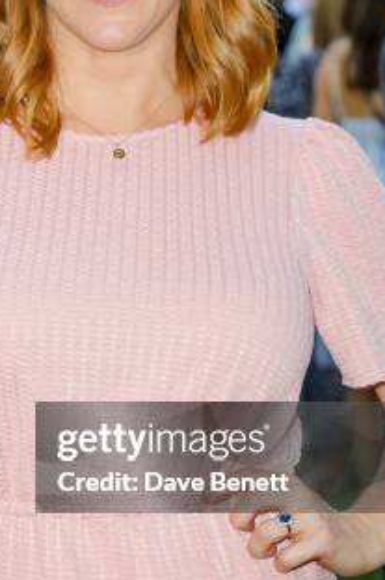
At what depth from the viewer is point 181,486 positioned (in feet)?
7.89

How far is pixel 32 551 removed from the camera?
237cm

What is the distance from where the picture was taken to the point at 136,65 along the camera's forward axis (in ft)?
8.59

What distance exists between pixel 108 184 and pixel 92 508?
0.40m

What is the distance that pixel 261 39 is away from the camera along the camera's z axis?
276cm

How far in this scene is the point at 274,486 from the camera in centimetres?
241

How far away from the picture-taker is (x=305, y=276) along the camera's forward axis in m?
2.54

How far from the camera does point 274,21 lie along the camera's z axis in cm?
276

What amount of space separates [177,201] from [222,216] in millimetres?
56

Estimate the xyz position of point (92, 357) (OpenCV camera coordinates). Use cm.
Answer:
(-11, 8, 233)

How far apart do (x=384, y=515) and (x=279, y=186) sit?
1.38 ft

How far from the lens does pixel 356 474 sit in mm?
2949

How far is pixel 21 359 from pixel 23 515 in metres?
0.18

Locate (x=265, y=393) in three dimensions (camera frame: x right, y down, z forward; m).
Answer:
(0.08, 0.12, 2.39)

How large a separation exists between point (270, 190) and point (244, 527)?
44cm

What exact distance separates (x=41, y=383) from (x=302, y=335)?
331 mm

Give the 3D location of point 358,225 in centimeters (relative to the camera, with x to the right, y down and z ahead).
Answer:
(20, -8, 258)

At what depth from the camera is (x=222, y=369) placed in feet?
7.77
